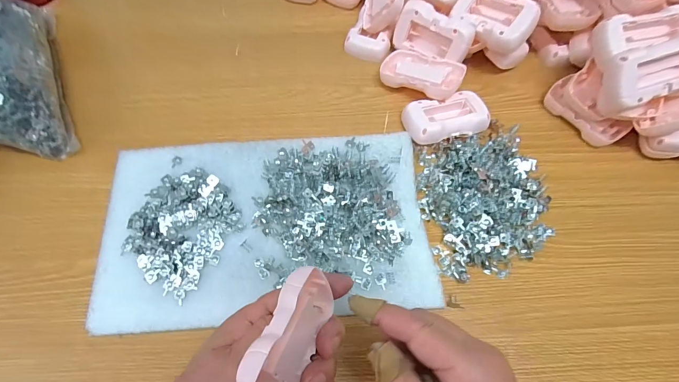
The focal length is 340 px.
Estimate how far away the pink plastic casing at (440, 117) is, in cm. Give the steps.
Opposite edges: (404, 127), (487, 107)
Real span ≈ 9.4 cm
Span in pixels = √((487 - 404)² + (127 - 107)²) = 85 px
Distance = focal length × real span / span in pixels = 340 × 9.4 / 85 = 37.6 cm
